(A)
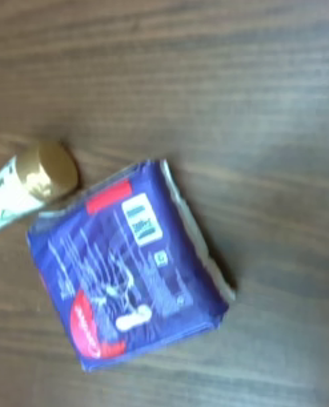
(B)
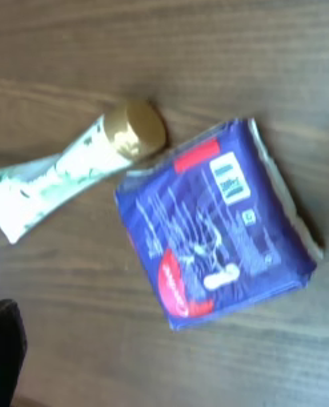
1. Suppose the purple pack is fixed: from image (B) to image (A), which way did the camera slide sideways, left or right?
right
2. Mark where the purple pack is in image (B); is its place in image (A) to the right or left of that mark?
left
